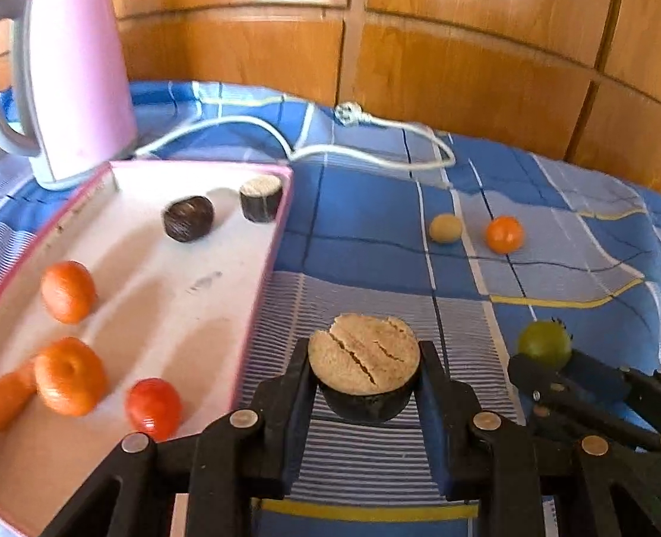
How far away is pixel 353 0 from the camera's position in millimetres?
384

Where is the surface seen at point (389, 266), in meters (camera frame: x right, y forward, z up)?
(0.044, 0.271, 0.001)

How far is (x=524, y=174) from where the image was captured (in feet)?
1.36

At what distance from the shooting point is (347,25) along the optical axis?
0.41 m

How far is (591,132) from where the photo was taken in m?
0.46

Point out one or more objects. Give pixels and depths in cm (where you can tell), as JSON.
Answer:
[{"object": "red tomato", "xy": [153, 407], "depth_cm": 14.3}, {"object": "dark fruit", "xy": [189, 219], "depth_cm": 25.0}, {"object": "pink kettle", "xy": [61, 72]}, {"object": "pink tray", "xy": [255, 289]}]

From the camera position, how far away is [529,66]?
0.41 m

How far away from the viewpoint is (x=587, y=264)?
11.71 inches

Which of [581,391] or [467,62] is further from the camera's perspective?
[467,62]

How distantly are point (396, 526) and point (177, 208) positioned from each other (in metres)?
0.25

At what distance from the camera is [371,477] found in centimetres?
15.1

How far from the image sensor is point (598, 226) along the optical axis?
35.2 cm

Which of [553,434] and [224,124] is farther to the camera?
[224,124]

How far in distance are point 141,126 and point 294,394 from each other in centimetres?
47.7

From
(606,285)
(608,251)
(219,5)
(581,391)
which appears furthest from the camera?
(219,5)

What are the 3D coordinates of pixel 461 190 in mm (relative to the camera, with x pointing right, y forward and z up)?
(139, 365, 83)

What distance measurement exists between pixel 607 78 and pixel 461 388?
1.979 feet

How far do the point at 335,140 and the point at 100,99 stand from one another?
0.907ft
